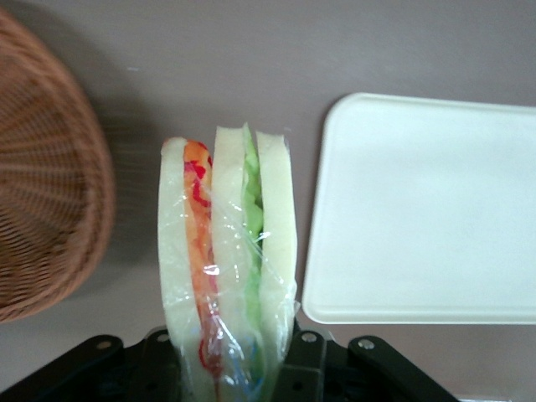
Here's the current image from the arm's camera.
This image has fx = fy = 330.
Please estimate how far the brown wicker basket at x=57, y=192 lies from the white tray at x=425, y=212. It's about 14.9 inches.
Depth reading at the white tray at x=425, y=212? The camera is 14.2 inches from the white tray at x=425, y=212.
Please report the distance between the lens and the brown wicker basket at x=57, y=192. 12.0 inches, roughly.
